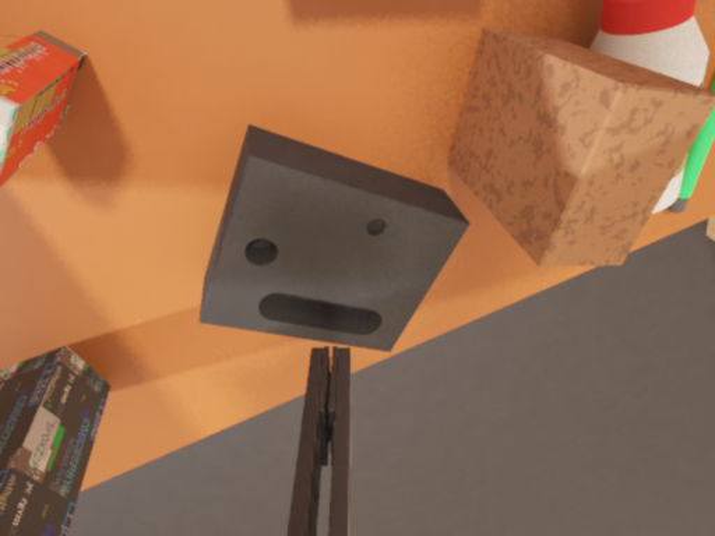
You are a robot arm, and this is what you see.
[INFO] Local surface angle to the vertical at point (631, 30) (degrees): 37 degrees
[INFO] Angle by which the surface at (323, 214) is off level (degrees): 0 degrees
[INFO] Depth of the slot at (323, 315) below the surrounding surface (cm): 2 cm
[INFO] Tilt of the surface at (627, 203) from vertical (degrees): 90 degrees
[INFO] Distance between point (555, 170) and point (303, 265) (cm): 10 cm
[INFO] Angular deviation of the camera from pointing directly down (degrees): 39 degrees
